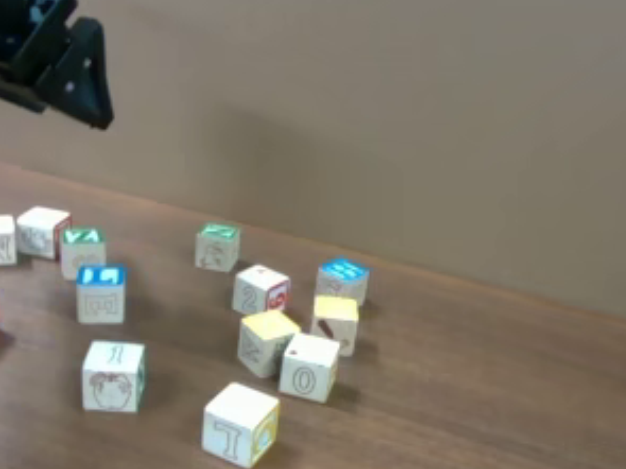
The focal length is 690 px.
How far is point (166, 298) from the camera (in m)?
0.515
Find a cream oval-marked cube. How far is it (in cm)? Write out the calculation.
Location: (240, 425)
Endpoints: (204, 410), (275, 439)
Apparent size = sqrt((275 - 204)^2 + (439 - 410)^2) = 77 px
Physical size: about 4.1 cm
Depth = focal length * physical size / apparent size = 690 * 4.1 / 77 = 36.7 cm
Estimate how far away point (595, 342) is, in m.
0.552
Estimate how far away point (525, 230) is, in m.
0.603
